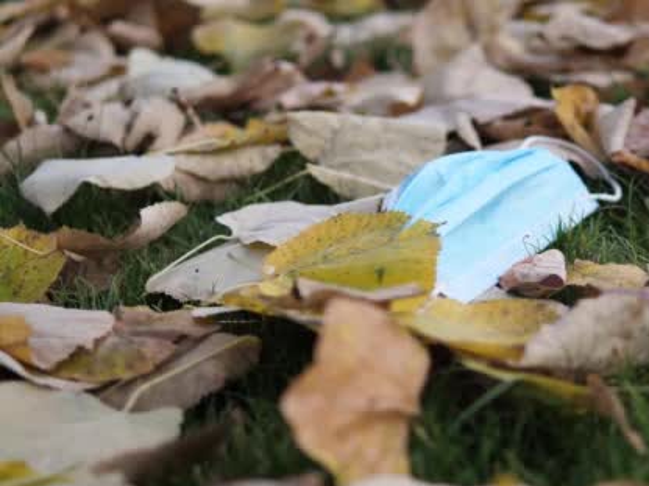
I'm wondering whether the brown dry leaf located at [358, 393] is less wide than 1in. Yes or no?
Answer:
no
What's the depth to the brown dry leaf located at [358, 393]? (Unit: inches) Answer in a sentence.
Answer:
Measured from the camera, the brown dry leaf located at [358, 393] is 28.5in away.
